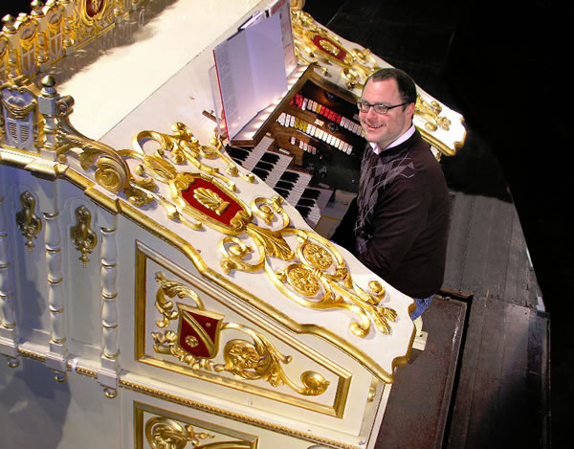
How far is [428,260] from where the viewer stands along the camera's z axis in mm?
3150

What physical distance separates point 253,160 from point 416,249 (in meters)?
1.01

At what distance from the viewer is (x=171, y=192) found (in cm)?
254

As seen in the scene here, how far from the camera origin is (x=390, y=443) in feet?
10.9

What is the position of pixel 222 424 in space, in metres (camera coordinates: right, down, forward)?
(-0.27, 0.84, 2.82)

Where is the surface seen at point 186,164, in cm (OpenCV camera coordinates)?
(-41, -25, 274)

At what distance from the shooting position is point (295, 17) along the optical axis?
422 cm

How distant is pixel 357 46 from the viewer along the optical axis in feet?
14.0

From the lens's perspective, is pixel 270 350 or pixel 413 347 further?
pixel 413 347

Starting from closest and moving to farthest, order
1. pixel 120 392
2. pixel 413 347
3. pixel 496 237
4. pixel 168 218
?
pixel 168 218, pixel 120 392, pixel 413 347, pixel 496 237

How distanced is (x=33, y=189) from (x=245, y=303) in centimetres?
87

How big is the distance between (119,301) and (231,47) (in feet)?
4.14

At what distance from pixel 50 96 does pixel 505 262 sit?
354 cm

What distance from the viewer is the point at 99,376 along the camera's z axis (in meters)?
2.83

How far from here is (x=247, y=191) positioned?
2.77 m

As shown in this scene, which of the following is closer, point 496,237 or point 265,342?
point 265,342

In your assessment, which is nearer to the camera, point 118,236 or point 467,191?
point 118,236

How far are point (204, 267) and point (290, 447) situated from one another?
890 millimetres

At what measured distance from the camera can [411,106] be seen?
2.97 metres

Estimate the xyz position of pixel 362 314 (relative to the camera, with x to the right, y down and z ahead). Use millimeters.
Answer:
(278, 332, 2488)

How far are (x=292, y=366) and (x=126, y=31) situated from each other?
204 centimetres

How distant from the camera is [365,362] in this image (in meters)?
2.37

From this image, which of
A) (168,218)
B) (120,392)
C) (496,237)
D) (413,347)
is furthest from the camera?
(496,237)
